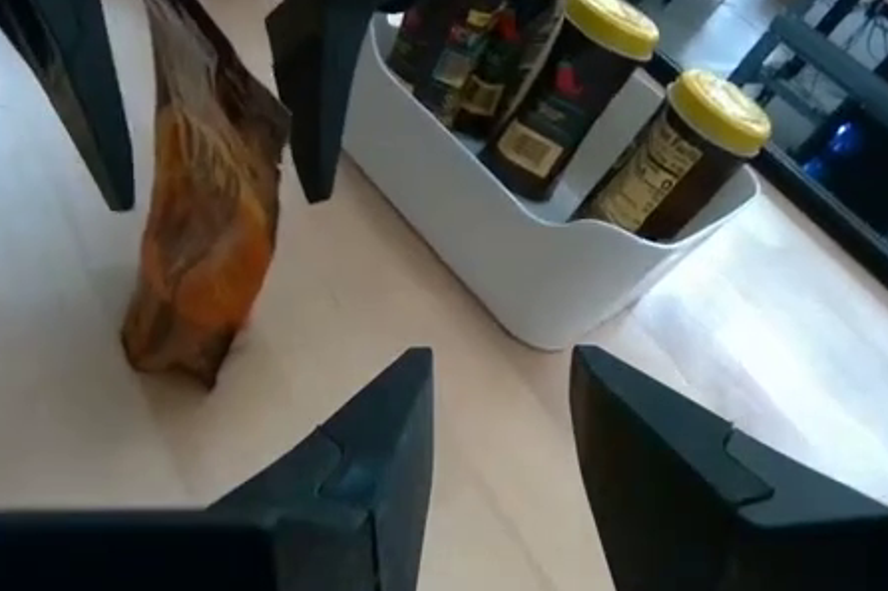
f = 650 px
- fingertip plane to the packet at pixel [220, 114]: 7.8 cm.
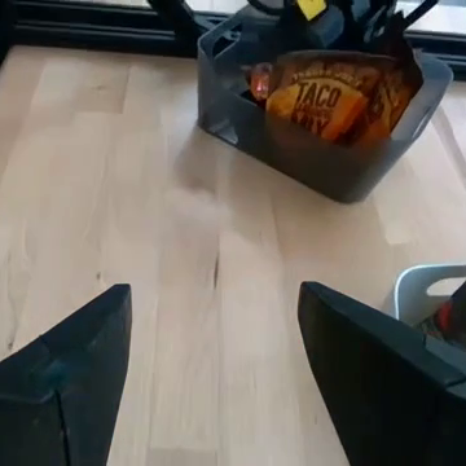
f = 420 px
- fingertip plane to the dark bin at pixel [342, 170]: 24.9 cm.
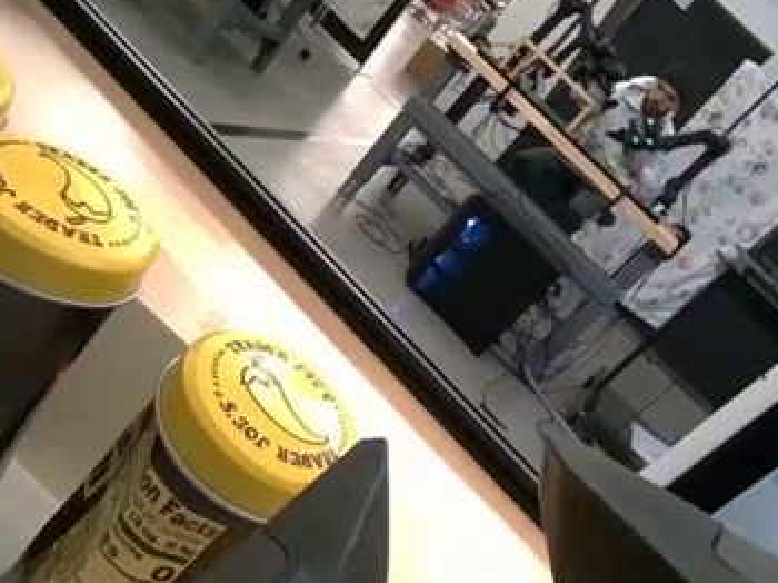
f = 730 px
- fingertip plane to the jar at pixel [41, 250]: 5.6 cm.
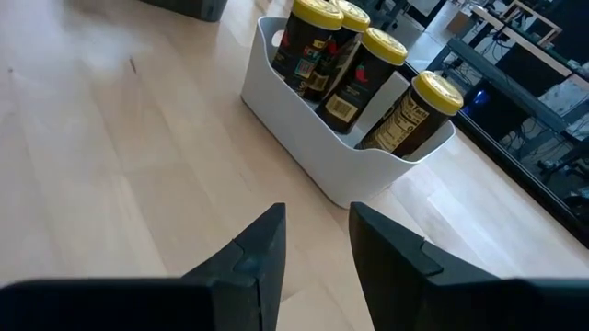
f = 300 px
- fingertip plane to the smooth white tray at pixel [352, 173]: 13.4 cm.
